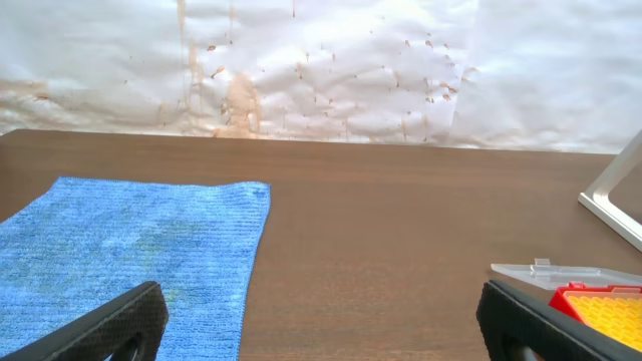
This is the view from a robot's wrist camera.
Prompt: Tell me whether the blue cloth at pixel (107, 235) is left or right of the end effector.
Response: Left, judging by the image.

Prompt: In the direction the fingers point, how far is the blue cloth at pixel (107, 235) ahead of the jaws?
Response: Approx. 8.2 inches.

